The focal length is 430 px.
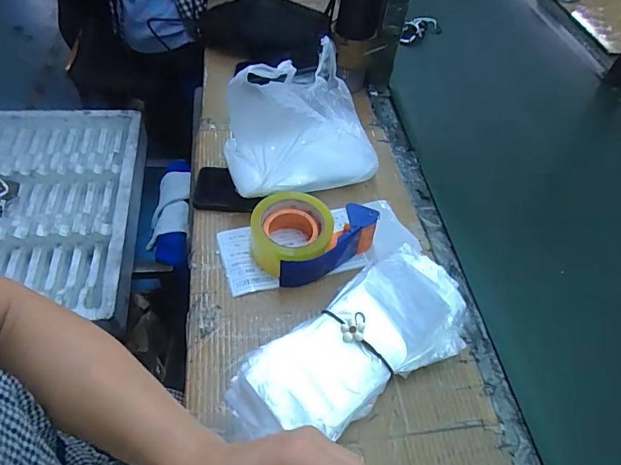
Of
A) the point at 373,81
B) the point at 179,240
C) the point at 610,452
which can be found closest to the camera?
the point at 610,452

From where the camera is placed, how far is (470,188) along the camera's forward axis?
4.016 feet

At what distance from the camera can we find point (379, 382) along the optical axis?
0.44m

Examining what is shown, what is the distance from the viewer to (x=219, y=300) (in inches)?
20.24

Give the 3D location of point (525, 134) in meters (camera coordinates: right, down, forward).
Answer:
(0.561, -0.256, 1.113)

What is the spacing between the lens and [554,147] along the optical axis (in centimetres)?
107.6

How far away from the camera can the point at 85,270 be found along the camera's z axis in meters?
0.80

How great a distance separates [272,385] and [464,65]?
931mm

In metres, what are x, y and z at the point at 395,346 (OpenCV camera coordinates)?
(0.092, 0.124, 0.461)

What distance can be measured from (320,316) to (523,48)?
0.94 meters

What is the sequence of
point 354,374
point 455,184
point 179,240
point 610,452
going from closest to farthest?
1. point 354,374
2. point 610,452
3. point 179,240
4. point 455,184

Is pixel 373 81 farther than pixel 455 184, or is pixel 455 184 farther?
pixel 455 184

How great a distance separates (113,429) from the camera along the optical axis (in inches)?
11.70

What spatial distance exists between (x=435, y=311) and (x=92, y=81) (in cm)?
140.6

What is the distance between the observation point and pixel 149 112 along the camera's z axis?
137.8cm

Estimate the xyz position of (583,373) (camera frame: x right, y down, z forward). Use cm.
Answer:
(37.2, 19.3, 58.0)

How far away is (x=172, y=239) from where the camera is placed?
88.9cm

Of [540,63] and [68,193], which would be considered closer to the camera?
[68,193]

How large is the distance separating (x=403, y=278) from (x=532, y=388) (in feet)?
0.95

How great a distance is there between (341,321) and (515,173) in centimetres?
90.0

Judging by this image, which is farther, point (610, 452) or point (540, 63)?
point (540, 63)

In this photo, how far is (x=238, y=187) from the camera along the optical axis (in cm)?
59.5

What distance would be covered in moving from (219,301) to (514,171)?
959 mm
